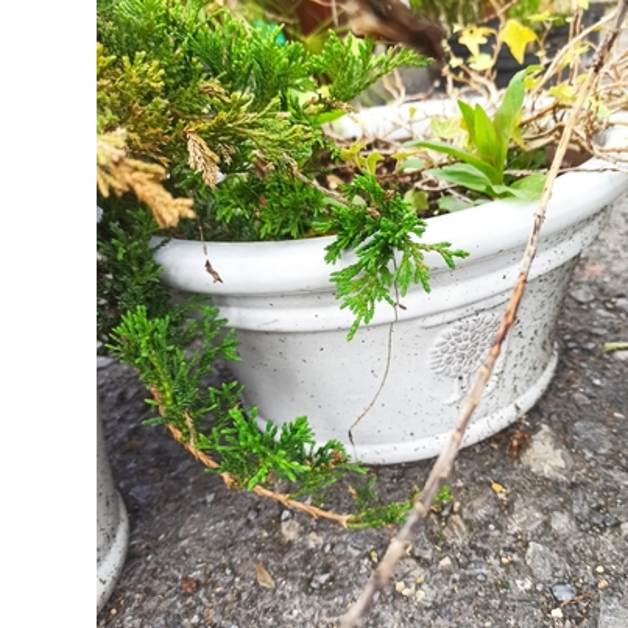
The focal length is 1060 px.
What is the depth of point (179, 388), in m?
0.836
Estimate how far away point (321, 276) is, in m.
0.842
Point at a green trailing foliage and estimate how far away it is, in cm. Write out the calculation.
Location: (229, 418)
Edge pixels: (120, 321), (382, 524)
Size in pixels = sqrt((382 - 120)^2 + (524 - 321)^2) = 331 px
True size ≈ 26.1 cm
Distance = focal length * true size / size in pixels = 1060 * 26.1 / 331 = 83.6 cm
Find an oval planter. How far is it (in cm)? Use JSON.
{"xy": [409, 340], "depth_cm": 93.3}
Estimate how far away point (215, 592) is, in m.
0.957
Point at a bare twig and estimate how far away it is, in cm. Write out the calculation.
Location: (231, 479)
Edge pixels: (150, 390), (345, 525)
Size in pixels = sqrt((345 - 150)^2 + (525 - 390)^2) = 237 px
True size ≈ 18.5 cm
Distance = focal length * true size / size in pixels = 1060 * 18.5 / 237 = 82.7 cm
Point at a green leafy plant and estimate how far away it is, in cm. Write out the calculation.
Location: (488, 148)
Edge pixels: (480, 192), (519, 72)
Size in pixels = sqrt((519 - 480)^2 + (192 - 72)^2) = 126 px
True size ≈ 11.0 cm
Distance = focal length * true size / size in pixels = 1060 * 11.0 / 126 = 92.5 cm
